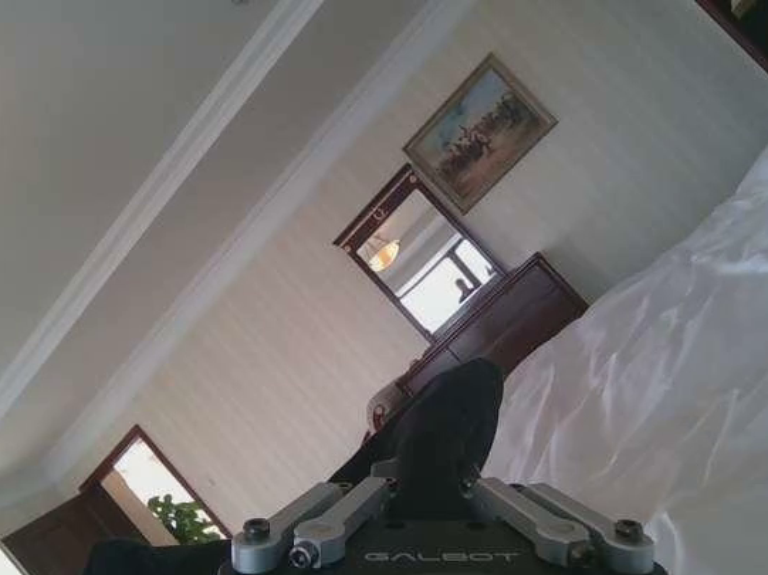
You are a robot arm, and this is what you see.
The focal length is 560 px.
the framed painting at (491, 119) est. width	0.80 m
